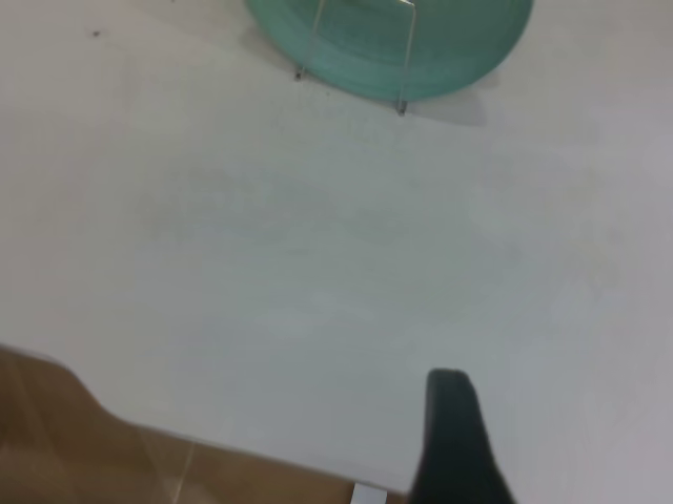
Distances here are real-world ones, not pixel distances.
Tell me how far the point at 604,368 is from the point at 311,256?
8.30 inches

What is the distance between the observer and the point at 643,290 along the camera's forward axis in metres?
0.46

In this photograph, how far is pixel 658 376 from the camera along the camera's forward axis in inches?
17.15

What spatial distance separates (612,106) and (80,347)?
1.441ft

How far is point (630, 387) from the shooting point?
43.0 cm

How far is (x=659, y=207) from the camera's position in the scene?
488mm

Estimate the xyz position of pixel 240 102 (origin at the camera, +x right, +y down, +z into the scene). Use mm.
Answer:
(-69, -118, 486)

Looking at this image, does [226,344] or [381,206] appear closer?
[226,344]

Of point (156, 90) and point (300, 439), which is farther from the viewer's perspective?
point (156, 90)

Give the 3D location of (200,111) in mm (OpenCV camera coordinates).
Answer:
(-98, -109, 479)

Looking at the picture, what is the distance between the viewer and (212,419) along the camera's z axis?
39.5 centimetres

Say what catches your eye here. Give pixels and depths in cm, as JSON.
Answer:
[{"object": "green plate", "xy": [453, 47], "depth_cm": 46.7}]

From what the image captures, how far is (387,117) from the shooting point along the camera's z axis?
0.49 m

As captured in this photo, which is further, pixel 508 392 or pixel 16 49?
pixel 16 49

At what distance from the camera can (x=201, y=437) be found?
390mm

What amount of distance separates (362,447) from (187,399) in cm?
11.2

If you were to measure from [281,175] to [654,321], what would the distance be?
0.28 meters

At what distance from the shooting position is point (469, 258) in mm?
455
